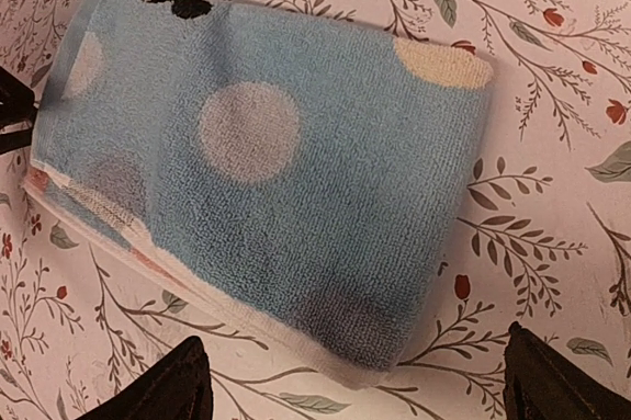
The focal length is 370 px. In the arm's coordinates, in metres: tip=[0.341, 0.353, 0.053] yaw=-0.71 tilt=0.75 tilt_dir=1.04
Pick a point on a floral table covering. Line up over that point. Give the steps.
Floral table covering: at (576, 240)
Going straight down, the gripper lands at: (372, 339)
Offset right in the image: about 0.082 m
Offset up in the image: about 0.030 m
Image right, in the arm's axes = (cos(yaw), sin(yaw)) = (cos(-0.71), sin(-0.71)) = (0.758, -0.652)
Image up, in the arm's axes = (-sin(yaw), cos(yaw)) = (0.652, 0.758)
Move = offset right * image right + offset up * image up = 0.082 * (0.758, -0.652) + 0.030 * (0.652, 0.758) = (0.082, -0.031) m
Target = tip + move = (0.341, 0.353) + (0.082, -0.031) = (0.423, 0.322) m
Distance to move = sqrt(0.082^2 + (-0.031)^2) = 0.088 m
Lined up before the move (within 0.02 m)? 0.088 >= 0.02, so no
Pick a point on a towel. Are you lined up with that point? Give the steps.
Towel: at (269, 158)
Going straight down, the gripper lands at: (372, 339)
Offset right in the image: about -0.038 m
Offset up in the image: about 0.069 m
Image right, in the arm's axes = (cos(yaw), sin(yaw)) = (cos(-0.71), sin(-0.71)) = (0.758, -0.652)
Image up, in the arm's axes = (-sin(yaw), cos(yaw)) = (0.652, 0.758)
Move = offset right * image right + offset up * image up = -0.038 * (0.758, -0.652) + 0.069 * (0.652, 0.758) = (0.016, 0.077) m
Target = tip + move = (0.341, 0.353) + (0.016, 0.077) = (0.357, 0.430) m
Distance to move = sqrt(0.016^2 + 0.077^2) = 0.079 m
Lined up (within 0.02 m)? 0.079 >= 0.02, so no
